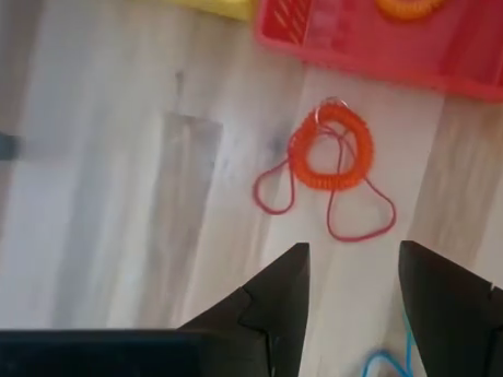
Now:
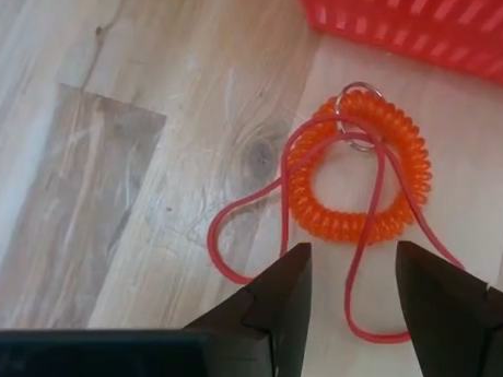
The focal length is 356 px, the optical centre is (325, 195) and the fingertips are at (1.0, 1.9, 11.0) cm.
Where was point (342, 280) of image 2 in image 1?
[325, 210]
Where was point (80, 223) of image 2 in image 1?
[186, 188]
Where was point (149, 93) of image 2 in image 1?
[211, 111]
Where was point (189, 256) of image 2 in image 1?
[244, 201]
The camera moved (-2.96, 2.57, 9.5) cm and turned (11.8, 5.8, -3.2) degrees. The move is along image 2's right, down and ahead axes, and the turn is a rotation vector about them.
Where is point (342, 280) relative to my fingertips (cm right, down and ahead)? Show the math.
Same point in image 1: (325, 210)
Lens distortion: small
With the camera's turn undone = (325, 210) rotated by (-11.8, -5.8, 3.2) degrees = (285, 284)
Disparity in x = 285 - 342 = -57 px
Pixels from centre = 285 - 325 = -40 px
Depth = (focal length * move right - pixels from centre * move ahead) / disparity = (356 * (-2.96) - (-40) * 9.5) / (-57) = (-1053.76 - (-380)) / (-57) = -673.76 / (-57) = 11.8 cm
Right of the camera = (x - centre x) * depth / focal length = (342 - 325) * 11.8 / 356 = 0.6 cm
Down from the camera = (y - centre y) * depth / focal length = (280 - 195) * 11.8 / 356 = 2.8 cm
From the fingertips = (right, down, depth) - fingertips = (0.6, 2.8, 11.8) - (1.0, 1.9, 11.0) = (-0.4, 0.9, 0.8) cm
If I closed now, would that point be between the fingertips? maybe
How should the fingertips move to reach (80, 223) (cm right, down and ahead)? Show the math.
Same point in image 1: (186, 188)
Lens distortion: small
With the camera's turn undone = (186, 188) rotated by (-11.8, -5.8, 3.2) degrees = (138, 254)
Disparity in x = 138 - 80 = 58 px
Pixels from centre = 138 - 325 = -187 px
Depth = (focal length * move right - pixels from centre * move ahead) / disparity = (356 * (-2.96) - (-187) * 9.5) / 58 = (-1053.76 - (-1776.5)) / 58 = 722.74 / 58 = 12.5 cm
Right of the camera = (x - centre x) * depth / focal length = (80 - 325) * 12.5 / 356 = -8.6 cm
Down from the camera = (y - centre y) * depth / focal length = (223 - 195) * 12.5 / 356 = 1.0 cm
From the fingertips = (right, down, depth) - fingertips = (-8.6, 1.0, 12.5) - (1.0, 1.9, 11.0) = (-9.6, -0.9, 1.5) cm
If I closed now, would that point be between the fingertips? no
